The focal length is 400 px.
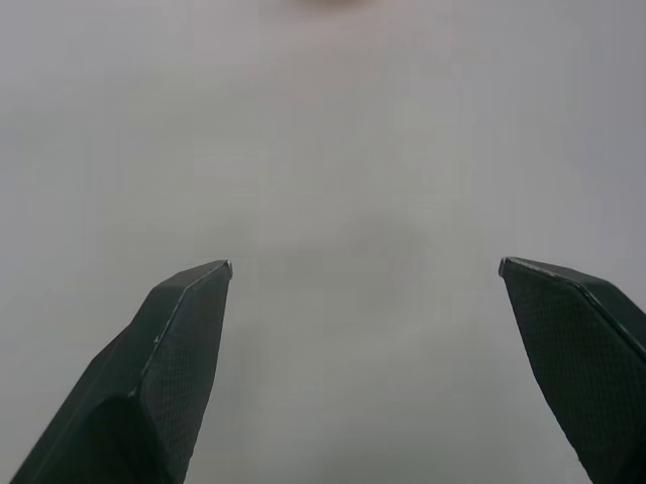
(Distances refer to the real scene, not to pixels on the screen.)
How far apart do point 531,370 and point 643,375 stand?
0.079 feet

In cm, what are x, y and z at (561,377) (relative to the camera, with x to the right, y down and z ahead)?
(4.6, 2.6, 7.6)

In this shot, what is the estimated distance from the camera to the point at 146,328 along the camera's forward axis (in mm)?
64

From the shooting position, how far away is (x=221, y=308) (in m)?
0.095

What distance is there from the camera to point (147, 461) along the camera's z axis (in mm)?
59

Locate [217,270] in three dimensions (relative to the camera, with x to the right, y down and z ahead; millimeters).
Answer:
(-24, 6, 91)

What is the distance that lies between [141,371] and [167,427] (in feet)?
0.037

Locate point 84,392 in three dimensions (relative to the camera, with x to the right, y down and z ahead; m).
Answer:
(-0.035, 0.022, 0.057)

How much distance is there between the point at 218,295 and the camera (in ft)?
0.301

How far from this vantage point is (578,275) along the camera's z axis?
0.076 m

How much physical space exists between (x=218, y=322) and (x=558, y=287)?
2.82 inches

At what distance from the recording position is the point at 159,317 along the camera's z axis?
0.216ft

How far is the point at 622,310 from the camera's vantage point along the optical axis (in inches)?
2.59

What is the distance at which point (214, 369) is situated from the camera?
0.284ft

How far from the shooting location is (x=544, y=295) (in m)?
0.081

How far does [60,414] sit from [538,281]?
0.286 feet
